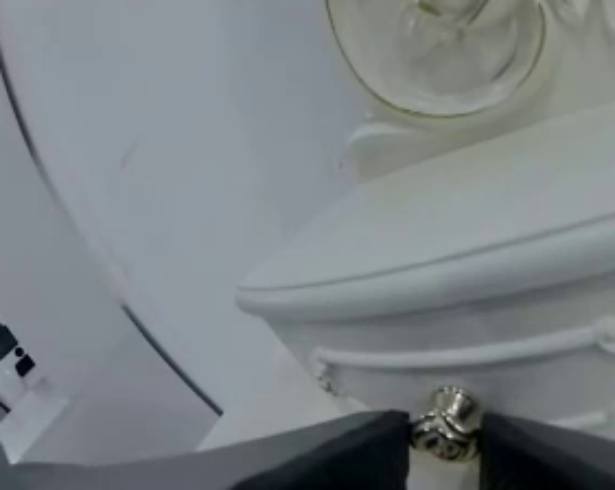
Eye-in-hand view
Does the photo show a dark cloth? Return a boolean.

False

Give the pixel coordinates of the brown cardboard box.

Can't see any brown cardboard box.

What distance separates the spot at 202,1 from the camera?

28.4 cm.

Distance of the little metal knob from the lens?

9.4 cm.

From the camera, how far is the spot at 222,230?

42.8 cm.

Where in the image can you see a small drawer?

508,348

